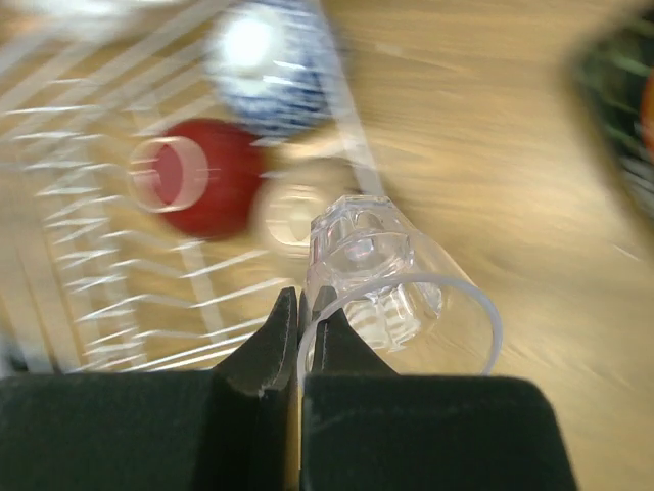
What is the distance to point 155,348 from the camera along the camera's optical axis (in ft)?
1.462

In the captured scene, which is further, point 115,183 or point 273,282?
point 115,183

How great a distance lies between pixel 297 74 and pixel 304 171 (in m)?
0.077

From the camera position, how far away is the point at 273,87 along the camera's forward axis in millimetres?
306

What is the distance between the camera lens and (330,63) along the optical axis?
324mm

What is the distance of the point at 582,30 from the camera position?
0.959 feet

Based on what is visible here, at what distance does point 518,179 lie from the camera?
0.315m

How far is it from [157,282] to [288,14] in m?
0.298

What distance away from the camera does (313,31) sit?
1.007 ft

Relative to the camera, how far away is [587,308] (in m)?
0.307

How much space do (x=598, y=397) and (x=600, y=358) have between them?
3.1 centimetres

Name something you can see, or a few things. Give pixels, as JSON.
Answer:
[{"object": "clear glass", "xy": [393, 271]}]

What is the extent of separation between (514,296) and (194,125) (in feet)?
0.978

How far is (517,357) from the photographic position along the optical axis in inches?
12.87

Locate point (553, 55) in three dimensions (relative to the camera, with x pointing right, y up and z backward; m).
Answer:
(0.169, 0.145, -0.300)

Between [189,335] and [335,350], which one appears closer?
[335,350]

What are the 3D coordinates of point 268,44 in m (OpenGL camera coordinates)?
(-0.046, 0.150, -0.295)

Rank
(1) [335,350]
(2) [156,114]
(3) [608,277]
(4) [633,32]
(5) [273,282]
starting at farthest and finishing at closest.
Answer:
(2) [156,114] > (5) [273,282] > (3) [608,277] > (4) [633,32] > (1) [335,350]
